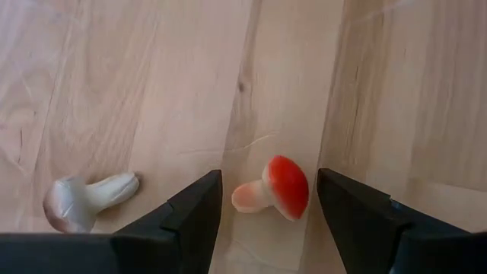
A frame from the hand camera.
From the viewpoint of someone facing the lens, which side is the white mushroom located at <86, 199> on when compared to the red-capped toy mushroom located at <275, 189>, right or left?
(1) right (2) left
1
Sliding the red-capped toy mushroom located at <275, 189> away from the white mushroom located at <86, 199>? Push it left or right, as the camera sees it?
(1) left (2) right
2
